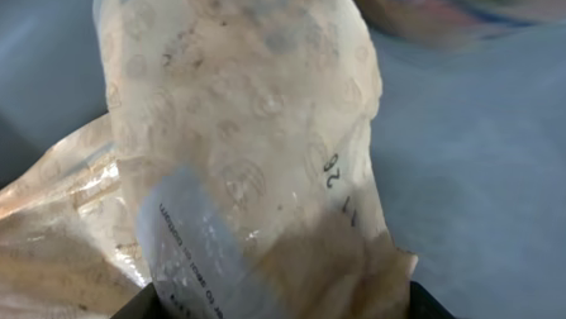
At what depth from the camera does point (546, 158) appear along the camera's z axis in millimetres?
100

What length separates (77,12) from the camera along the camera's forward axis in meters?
0.100

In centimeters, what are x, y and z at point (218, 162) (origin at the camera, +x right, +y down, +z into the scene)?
(-1.1, 0.1, 7.2)

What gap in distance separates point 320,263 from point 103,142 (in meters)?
0.064

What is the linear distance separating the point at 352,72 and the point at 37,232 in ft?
0.293

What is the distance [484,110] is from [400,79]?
2.1 centimetres

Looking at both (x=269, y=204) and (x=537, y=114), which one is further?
(x=537, y=114)

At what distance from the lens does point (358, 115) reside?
3.24 inches

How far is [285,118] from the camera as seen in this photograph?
75mm

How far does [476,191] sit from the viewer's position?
4.03 inches

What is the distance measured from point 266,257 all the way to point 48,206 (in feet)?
0.215

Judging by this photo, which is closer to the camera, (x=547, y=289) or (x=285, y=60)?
(x=285, y=60)

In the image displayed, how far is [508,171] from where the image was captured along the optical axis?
101 mm

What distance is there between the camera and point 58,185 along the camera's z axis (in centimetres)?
10.4

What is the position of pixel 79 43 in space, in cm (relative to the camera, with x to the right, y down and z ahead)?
(-5.2, -2.9, 10.2)

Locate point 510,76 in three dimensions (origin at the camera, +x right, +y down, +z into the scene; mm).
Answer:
(53, -19, 98)

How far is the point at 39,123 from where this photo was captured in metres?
0.106

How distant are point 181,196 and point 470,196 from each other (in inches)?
2.78

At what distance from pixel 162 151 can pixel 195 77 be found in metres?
0.015

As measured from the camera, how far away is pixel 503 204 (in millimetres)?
102

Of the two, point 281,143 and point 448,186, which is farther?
point 448,186
